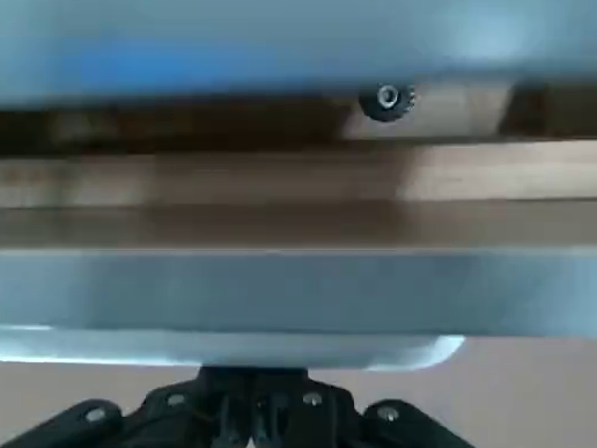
Find the depth of point (21, 416). No need to be exact. Reply in plain English.

It's about 464 mm away.

Report the depth value at point (123, 402). No need to be exact. Reply in plain English.

Maybe 448 mm.

Point (399, 389) to point (123, 402), how far? No need to be exact. Reply in plain English.

It comes to 271 mm.

